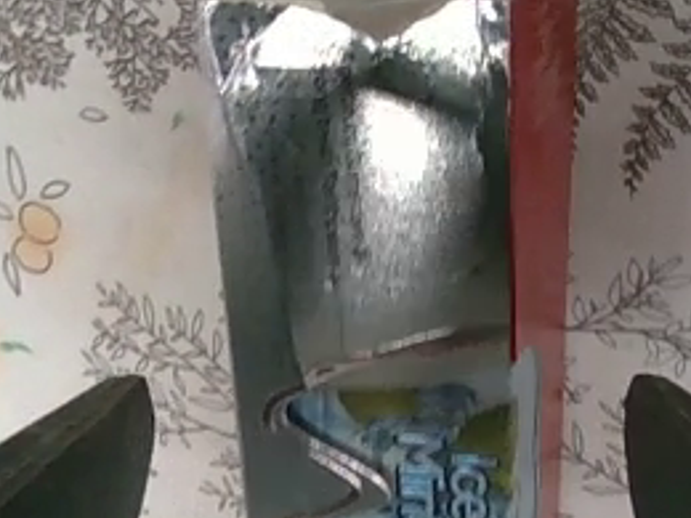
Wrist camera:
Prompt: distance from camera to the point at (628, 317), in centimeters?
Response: 18.9

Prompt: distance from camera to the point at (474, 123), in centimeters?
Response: 13.9

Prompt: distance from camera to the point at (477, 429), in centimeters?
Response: 15.8

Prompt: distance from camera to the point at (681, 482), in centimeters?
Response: 11.6

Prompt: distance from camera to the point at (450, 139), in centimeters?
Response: 14.1

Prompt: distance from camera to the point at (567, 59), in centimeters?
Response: 16.7

